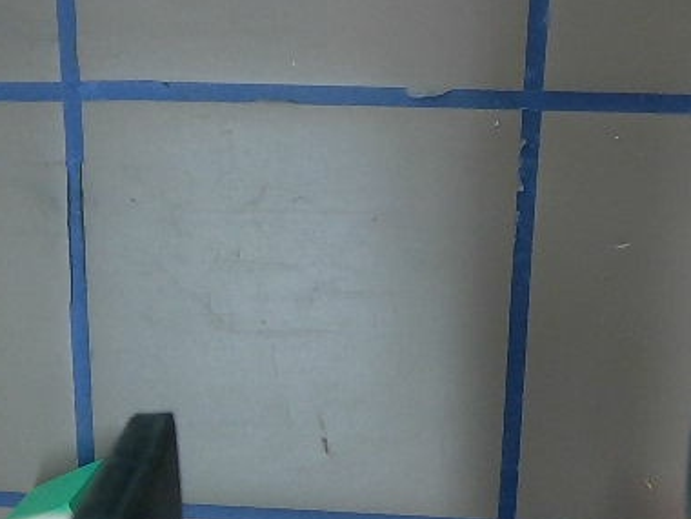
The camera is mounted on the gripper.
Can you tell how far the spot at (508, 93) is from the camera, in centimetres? 42.5
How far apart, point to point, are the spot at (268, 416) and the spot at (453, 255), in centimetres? 13.7
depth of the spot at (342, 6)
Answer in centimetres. 42.4
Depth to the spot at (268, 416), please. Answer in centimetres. 47.9
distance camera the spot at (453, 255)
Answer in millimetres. 447
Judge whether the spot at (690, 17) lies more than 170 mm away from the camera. yes
